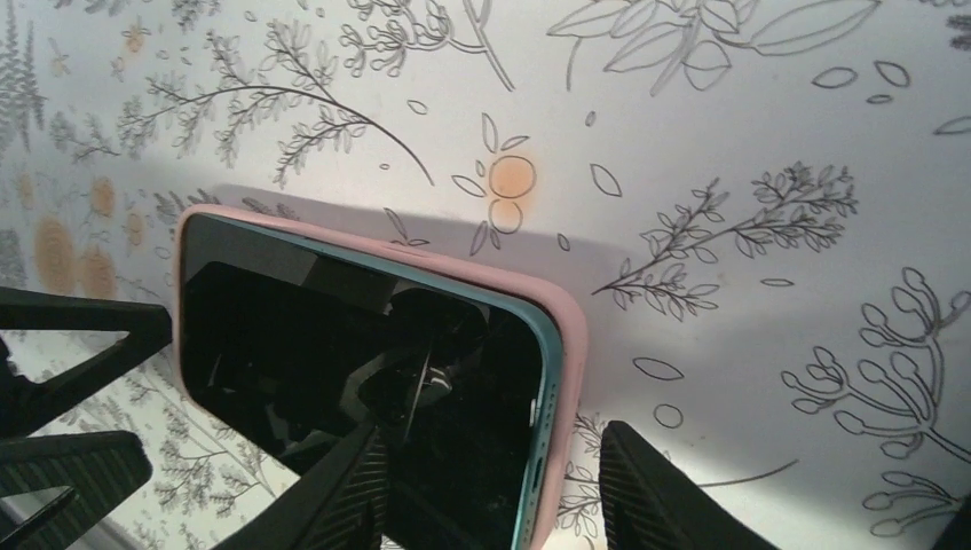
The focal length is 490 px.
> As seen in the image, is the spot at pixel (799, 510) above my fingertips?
no
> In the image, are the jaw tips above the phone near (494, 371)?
no
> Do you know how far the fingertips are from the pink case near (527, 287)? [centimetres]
4.0 centimetres
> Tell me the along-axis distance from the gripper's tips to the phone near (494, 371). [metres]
0.020 metres
